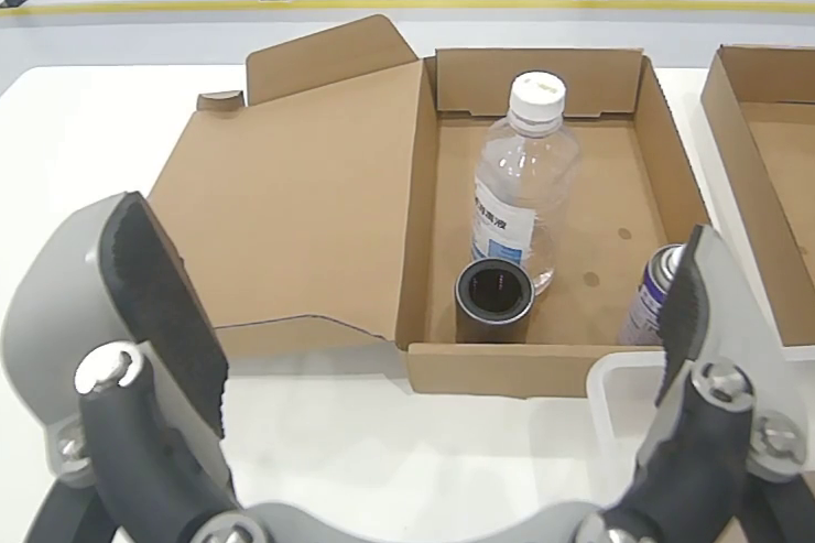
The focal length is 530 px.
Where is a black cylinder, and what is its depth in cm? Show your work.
Location: (492, 302)
Edge pixels: (495, 258), (495, 343)
Apparent span = 343 - 258 = 85 px
True span: about 5.5 cm
Depth = focal length * true span / apparent span = 530 * 5.5 / 85 = 34.3 cm
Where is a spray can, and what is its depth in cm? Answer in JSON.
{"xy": [649, 289], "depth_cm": 31.6}
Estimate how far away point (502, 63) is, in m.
0.521
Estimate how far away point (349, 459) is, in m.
0.341
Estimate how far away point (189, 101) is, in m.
0.613
